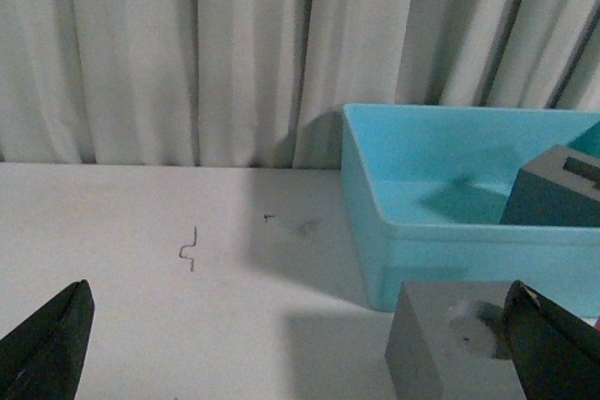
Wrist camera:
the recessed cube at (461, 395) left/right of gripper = right
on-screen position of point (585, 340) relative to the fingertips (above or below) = below
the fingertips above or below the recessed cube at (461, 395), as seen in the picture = above
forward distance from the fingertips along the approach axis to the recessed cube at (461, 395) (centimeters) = 11.2
